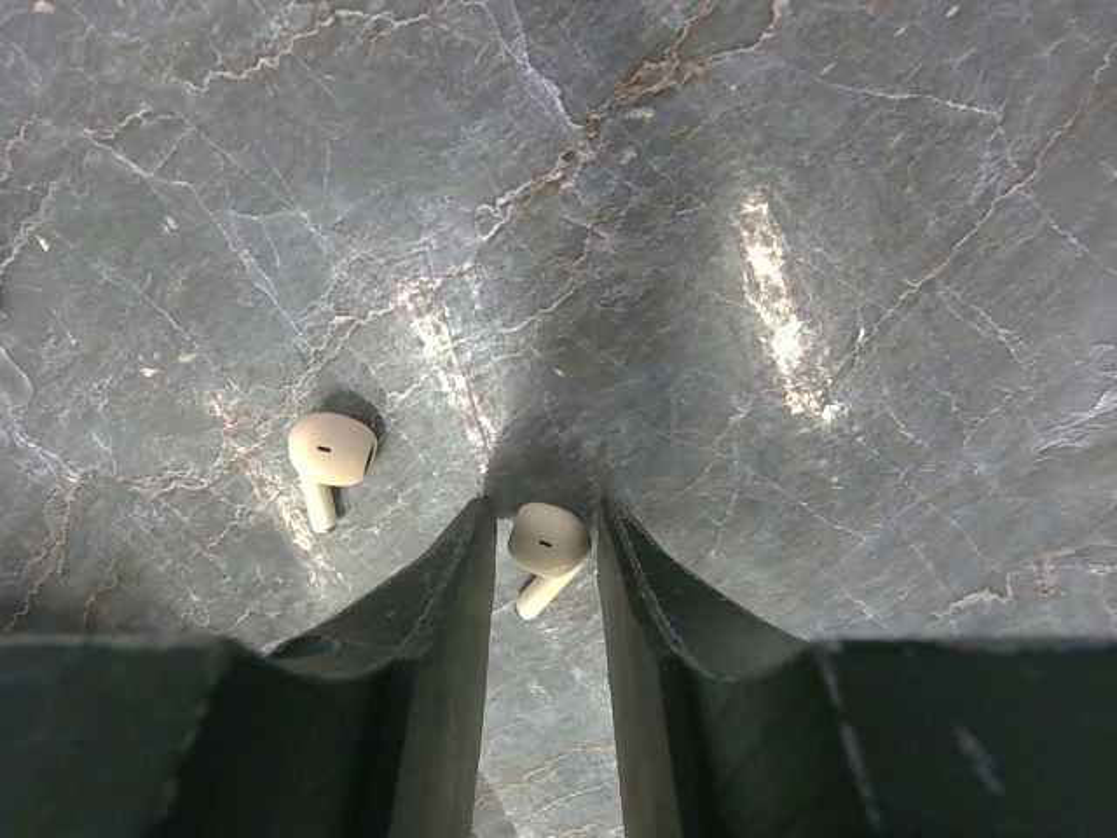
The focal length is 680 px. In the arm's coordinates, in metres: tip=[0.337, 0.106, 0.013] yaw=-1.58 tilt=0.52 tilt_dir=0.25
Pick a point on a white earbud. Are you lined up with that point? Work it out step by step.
White earbud: pixel (548, 538)
Going straight down, the gripper lands at: (546, 515)
Error right in the image ≈ 0.001 m
Error up in the image ≈ -0.004 m
Image right, in the arm's axes = (cos(yaw), sin(yaw)) = (cos(-1.58), sin(-1.58)) = (-0.009, -1.000)
Image up, in the arm's axes = (-sin(yaw), cos(yaw)) = (1.000, -0.009)
Move = error right * image right + error up * image up = 0.001 * (-0.009, -1.000) + (-0.004) * (1.000, -0.009) = (-0.004, -0.001) m
Goal = tip + move = (0.337, 0.106) + (-0.004, -0.001) = (0.333, 0.105) m
Length of the move = sqrt((-0.004)^2 + (-0.001)^2) = 0.004 m
Lined up (within 0.02 m)? 0.004 < 0.02, so yes
